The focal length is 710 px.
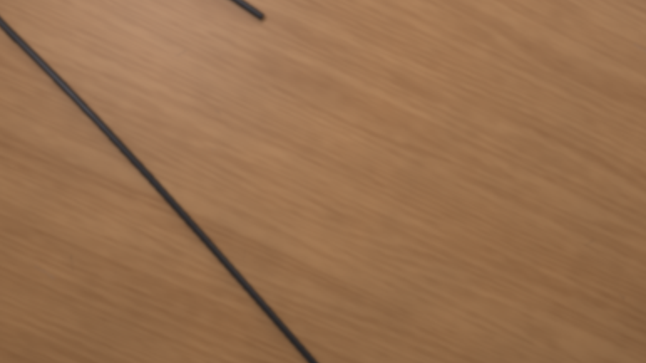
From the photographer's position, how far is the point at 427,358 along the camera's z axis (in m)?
0.42

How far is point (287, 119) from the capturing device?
16.67 inches

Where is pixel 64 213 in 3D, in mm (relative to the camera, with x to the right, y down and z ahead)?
(-151, 19, 429)

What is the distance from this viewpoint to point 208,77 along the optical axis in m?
0.42

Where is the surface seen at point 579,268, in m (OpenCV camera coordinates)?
(0.157, 0.053, 0.418)

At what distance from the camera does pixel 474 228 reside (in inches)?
16.53

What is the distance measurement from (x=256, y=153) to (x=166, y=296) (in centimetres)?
10.1

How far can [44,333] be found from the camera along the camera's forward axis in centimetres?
43.1

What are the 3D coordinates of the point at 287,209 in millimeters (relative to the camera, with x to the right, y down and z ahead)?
(-21, 17, 424)

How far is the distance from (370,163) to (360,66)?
0.189 feet

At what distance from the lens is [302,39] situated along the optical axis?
1.385 feet

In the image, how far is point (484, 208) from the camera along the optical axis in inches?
16.52

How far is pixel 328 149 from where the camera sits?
42.3 centimetres

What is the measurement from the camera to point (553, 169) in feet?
1.37
